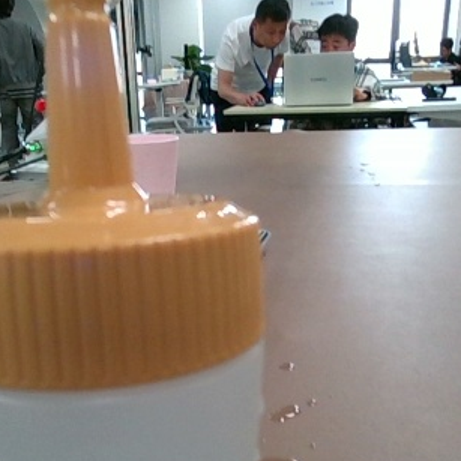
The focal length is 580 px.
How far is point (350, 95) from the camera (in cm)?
271.0
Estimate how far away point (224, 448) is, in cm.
9.9
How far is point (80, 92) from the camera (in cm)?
9.7
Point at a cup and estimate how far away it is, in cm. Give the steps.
Pixel: (152, 150)
Endpoints: (153, 134), (153, 192)
Apparent size = 192 − 134 = 58 px
Physical size ≈ 5.3 cm
Depth = focal length × physical size ÷ apparent size = 580 × 5.3 ÷ 58 = 53.0 cm
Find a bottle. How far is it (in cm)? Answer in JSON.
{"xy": [99, 308], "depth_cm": 8.4}
